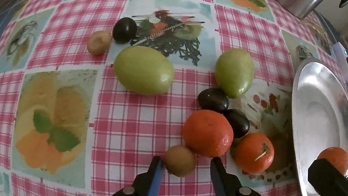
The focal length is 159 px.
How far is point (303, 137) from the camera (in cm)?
17.0
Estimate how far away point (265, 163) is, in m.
0.119
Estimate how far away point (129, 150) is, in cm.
12.9
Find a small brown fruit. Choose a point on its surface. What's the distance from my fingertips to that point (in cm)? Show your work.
Where the fingertips would meet: at (184, 160), depth: about 13.1 cm
Small brown fruit: at (179, 160), depth: about 11.2 cm
Ahead = object depth - fingertip depth = 11.2 - 13.1 = -1.9 cm
Right of the fingertips: about -0.3 cm
Down from the fingertips: about -0.4 cm
Straight-line distance = sqrt(ahead^2 + right^2 + down^2) = sqrt((-1.9)^2 + (-0.3)^2 + (-0.4)^2) = 2.0 cm
